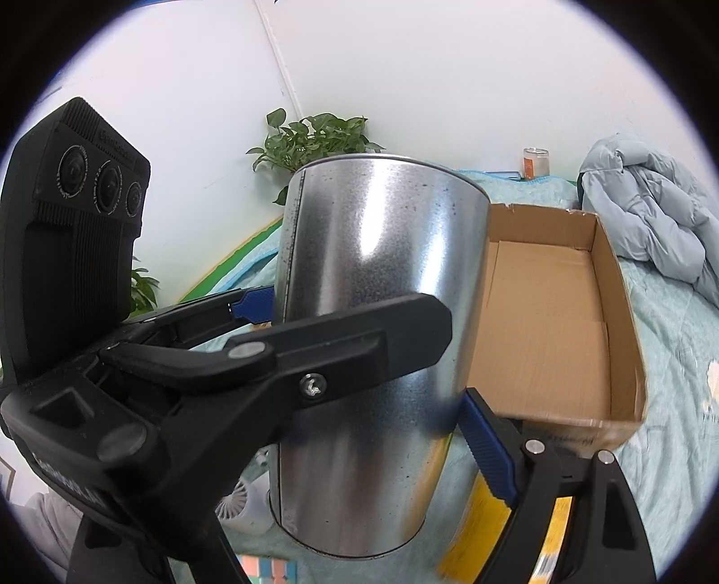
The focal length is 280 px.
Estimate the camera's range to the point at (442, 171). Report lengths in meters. 0.080 meters
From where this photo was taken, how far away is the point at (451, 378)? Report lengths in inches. 3.6 inches
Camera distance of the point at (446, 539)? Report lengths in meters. 0.167 meters
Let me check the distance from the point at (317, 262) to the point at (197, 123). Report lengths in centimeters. 97.4 centimeters
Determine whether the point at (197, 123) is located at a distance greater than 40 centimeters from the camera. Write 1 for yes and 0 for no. 1
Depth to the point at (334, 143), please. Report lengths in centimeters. 83.4 centimeters
